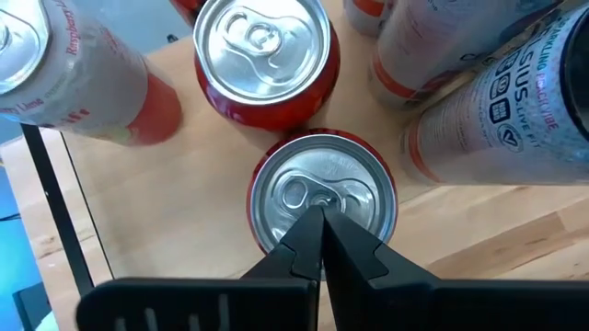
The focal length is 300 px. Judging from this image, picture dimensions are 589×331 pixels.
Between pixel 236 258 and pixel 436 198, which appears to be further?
pixel 436 198

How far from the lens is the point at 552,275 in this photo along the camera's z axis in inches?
14.08

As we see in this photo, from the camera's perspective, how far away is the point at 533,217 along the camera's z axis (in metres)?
0.363

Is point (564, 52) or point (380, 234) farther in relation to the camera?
point (380, 234)

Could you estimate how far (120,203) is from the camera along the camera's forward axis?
24.2 centimetres

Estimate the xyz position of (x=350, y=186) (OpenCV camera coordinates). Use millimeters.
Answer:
(21, 7, 114)

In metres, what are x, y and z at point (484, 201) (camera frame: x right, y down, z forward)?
(0.234, 0.042, 0.368)

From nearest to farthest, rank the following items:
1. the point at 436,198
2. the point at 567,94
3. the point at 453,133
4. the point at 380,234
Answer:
the point at 567,94, the point at 380,234, the point at 453,133, the point at 436,198

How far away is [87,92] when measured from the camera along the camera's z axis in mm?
143

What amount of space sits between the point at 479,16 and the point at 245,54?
86mm

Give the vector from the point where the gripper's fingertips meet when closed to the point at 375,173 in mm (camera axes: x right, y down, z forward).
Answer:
(20, -17, 4)

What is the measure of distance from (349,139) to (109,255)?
0.228 metres

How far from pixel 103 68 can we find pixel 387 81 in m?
0.163

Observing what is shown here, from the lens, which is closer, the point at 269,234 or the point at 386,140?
the point at 269,234

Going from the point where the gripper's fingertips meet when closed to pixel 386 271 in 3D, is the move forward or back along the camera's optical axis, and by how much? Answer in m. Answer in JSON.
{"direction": "back", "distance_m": 0.049}

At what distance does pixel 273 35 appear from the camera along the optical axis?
0.375 feet

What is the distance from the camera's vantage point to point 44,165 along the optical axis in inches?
8.41

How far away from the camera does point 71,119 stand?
0.492 feet

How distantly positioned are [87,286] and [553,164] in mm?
268

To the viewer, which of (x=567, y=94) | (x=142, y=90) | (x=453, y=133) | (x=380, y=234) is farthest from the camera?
(x=142, y=90)

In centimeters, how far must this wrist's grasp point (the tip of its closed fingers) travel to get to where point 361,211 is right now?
1.5

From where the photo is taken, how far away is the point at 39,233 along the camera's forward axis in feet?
1.303

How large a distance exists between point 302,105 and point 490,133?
72 mm

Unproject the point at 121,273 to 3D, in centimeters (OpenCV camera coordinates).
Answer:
(-14.2, 8.5, 23.9)

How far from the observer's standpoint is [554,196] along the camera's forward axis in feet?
1.192

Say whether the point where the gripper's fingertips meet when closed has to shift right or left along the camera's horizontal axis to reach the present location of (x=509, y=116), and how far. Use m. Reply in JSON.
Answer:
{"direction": "right", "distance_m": 0.061}

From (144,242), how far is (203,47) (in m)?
0.184
